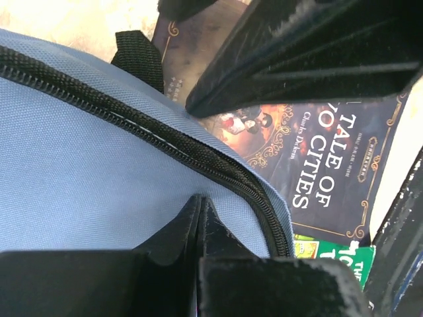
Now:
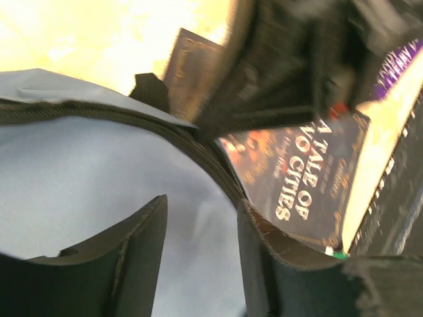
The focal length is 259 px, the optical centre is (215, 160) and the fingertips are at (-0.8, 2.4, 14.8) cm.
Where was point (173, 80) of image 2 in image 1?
[165, 40]
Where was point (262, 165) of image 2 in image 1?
[276, 145]
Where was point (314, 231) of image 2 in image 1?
[336, 222]
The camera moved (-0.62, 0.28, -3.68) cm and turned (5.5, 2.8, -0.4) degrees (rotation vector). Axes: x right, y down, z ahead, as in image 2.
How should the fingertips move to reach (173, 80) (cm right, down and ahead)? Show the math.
Match in image 1: (165, 40)
Lens distortion: small
Corrected for the turn = (165, 40) rotated by (-5.5, -2.8, 0.4) degrees = (155, 68)
Disparity in x = 155 - 173 = -18 px
Pixels from centre = 155 - 215 = -60 px
Depth = (focal length × move right - pixels from centre × move ahead) / disparity = (259 × (-0.62) - (-60) × (-3.68)) / (-18) = (-160.58 - 220.8) / (-18) = -381.38 / (-18) = 21.2 cm
Right of the camera = (x - centre x) × depth / focal length = (173 - 215) × 21.2 / 259 = -3.4 cm
Down from the camera = (y - centre y) × depth / focal length = (80 - 160) × 21.2 / 259 = -6.5 cm
Offset = (right, down, depth) - fingertips = (-3.4, -6.5, 21.2) - (-0.8, 2.4, 14.8) = (-2.6, -8.9, 6.4) cm
Would the fingertips close on that exact spot? no
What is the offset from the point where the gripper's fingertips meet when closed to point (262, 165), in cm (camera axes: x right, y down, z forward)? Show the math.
Match in image 1: (276, 145)
Lens distortion: small
Corrected for the turn = (276, 145) rotated by (-5.5, -2.8, 0.4) degrees = (263, 170)
Disparity in y = 170 - 165 = 5 px, too small to triangulate
Depth ≈ 23.2 cm
Right of the camera = (x - centre x) × depth / focal length = (262 - 215) × 23.2 / 259 = 4.2 cm
Down from the camera = (y - centre y) × depth / focal length = (165 - 160) × 23.2 / 259 = 0.4 cm
Offset = (right, down, depth) - fingertips = (4.2, 0.4, 23.2) - (-0.8, 2.4, 14.8) = (5.0, -2.0, 8.4) cm
Would the fingertips close on that exact spot? no
